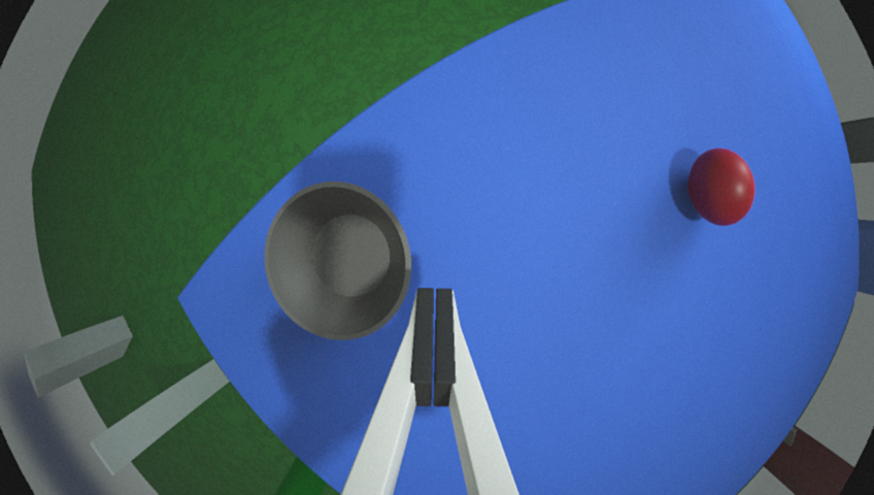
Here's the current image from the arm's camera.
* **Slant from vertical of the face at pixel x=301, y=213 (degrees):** 23
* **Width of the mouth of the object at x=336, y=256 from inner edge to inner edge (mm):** 77
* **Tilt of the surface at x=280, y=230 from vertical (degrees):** 17
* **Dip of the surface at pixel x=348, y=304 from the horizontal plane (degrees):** 61
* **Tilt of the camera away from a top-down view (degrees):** 6
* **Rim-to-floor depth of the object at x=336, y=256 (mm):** 31
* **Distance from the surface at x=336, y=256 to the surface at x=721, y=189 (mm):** 253
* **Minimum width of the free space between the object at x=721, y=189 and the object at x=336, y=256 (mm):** 195
